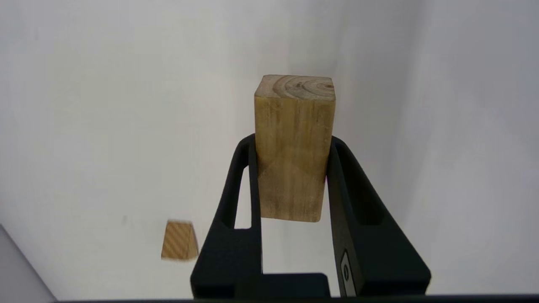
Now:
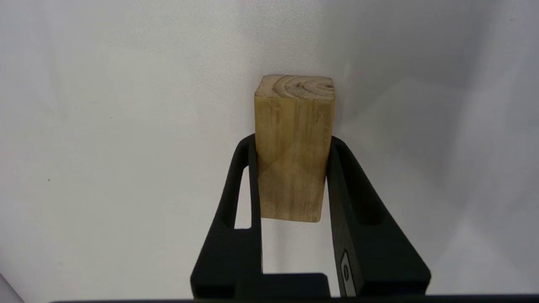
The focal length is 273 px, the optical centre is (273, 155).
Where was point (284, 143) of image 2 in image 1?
moved
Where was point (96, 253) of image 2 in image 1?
[93, 132]
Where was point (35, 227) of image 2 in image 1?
[23, 104]
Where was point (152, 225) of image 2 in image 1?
[159, 75]
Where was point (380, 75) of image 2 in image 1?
out of view
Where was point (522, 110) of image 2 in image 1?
out of view
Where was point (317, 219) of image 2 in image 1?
on the gripper
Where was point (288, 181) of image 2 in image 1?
moved
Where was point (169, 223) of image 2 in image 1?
[177, 68]
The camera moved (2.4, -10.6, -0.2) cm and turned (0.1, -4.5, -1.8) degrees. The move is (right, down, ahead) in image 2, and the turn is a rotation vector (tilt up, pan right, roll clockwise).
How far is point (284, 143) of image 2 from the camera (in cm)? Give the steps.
Match in image 1: it moved, so can't triangulate
Depth by eye ≈ 10.4 cm
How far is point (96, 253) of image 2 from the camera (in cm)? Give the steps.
Match in image 1: (93, 132)
Lens distortion: small
Corrected for the turn = (93, 132) rotated by (-0.1, 4.5, 1.8) degrees = (123, 128)
Disparity in y = 128 - 253 = -125 px
Pixels from centre = 128 - 155 = -27 px
Depth = (focal length · move down - pixels from centre · move ahead) / disparity = (273 · (-10.6) - (-27) · (-0.2)) / (-125) = (-2893.8 - 5.4) / (-125) = -2899.2 / (-125) = 23.2 cm
